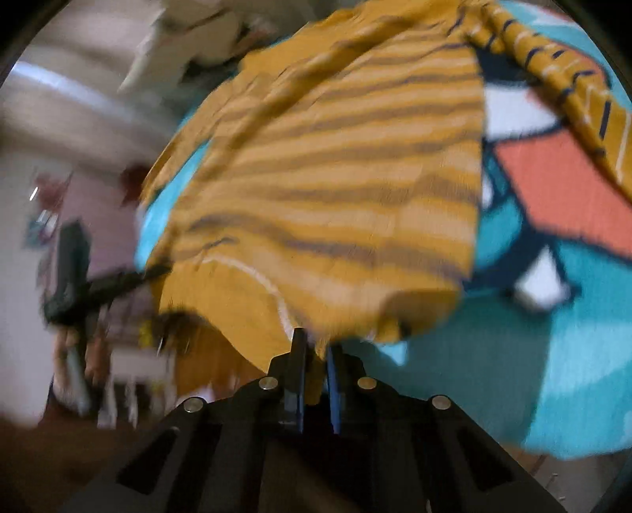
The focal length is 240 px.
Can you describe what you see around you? A striped long-sleeved garment is spread out in front of my gripper, on top of a bright patterned fabric. My black gripper jaws are at the bottom of the view, close to the garment's edge. In the blurry background on the left, a hand is holding another black gripper device.
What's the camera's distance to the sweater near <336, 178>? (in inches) about 6.8 in
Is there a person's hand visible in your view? Yes, a hand is visible on the left side.
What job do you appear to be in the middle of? I appear to be handling a striped garment, perhaps to fold or straighten it.
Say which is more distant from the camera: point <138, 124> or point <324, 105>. point <138, 124>
